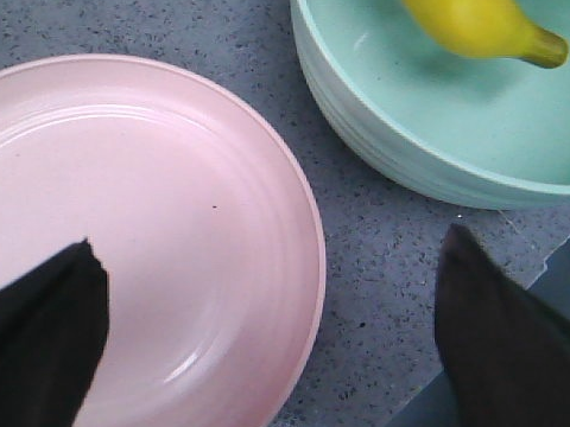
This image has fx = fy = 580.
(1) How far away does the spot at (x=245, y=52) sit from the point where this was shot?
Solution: 318 millimetres
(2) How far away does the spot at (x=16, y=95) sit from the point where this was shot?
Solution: 272 millimetres
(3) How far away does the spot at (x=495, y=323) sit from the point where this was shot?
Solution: 99 millimetres
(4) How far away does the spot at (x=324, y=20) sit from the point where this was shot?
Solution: 293 millimetres
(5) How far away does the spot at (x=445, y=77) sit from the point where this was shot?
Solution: 322 millimetres
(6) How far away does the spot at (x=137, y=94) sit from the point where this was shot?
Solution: 286 millimetres
